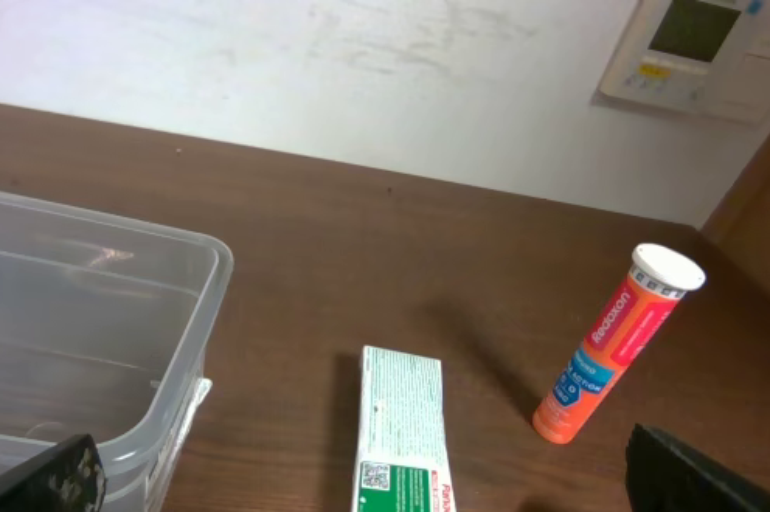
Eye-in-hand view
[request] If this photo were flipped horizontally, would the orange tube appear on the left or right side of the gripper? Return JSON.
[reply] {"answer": "left"}
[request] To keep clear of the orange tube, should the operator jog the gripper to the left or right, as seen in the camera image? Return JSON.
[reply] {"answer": "left"}
